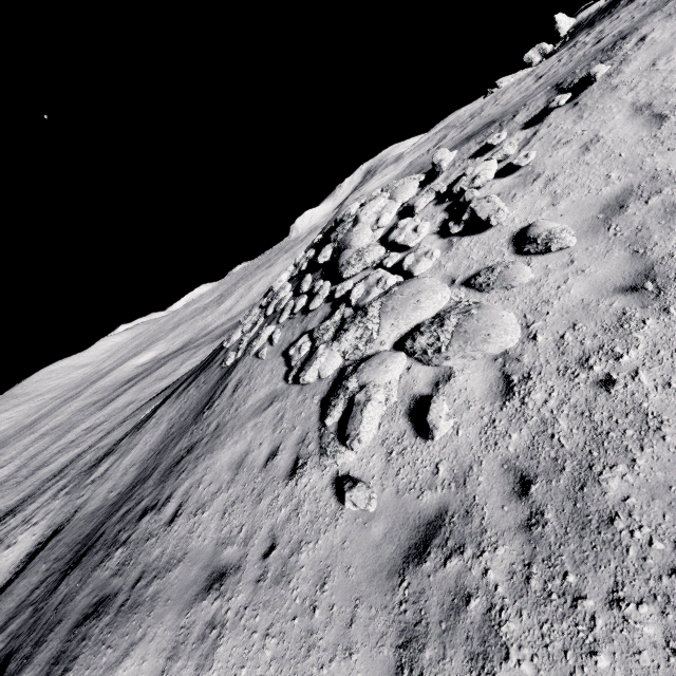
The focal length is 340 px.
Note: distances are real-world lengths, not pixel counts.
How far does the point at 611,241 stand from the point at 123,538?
13.2m

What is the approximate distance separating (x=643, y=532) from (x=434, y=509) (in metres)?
2.04

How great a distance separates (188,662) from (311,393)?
4.86 meters

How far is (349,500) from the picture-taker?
5.15 metres

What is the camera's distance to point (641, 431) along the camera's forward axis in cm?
348

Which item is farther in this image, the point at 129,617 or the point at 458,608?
the point at 129,617

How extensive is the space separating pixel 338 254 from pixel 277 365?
14.4 feet

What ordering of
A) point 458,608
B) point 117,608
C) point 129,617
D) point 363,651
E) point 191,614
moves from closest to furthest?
point 458,608, point 363,651, point 191,614, point 129,617, point 117,608

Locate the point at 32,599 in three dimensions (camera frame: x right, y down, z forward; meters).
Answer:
(-10.17, 8.70, 11.24)

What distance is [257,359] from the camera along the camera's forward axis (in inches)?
474

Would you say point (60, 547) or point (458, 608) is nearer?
point (458, 608)

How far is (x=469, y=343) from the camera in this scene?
542cm

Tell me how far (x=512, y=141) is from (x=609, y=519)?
888cm

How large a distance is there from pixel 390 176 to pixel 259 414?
20.9 metres

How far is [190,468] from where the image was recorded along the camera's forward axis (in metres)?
9.75

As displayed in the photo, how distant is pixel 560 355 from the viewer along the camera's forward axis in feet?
15.0

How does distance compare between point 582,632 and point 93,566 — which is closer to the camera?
point 582,632

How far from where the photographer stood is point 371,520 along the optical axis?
4801 millimetres

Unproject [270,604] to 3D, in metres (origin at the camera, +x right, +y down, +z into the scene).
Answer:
(-0.96, 3.83, 4.85)

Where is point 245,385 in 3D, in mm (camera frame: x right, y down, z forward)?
(-3098, 1575, 11328)

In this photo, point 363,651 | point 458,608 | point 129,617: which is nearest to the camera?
point 458,608

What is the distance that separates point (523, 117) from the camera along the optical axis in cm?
974

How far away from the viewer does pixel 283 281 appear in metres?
17.7
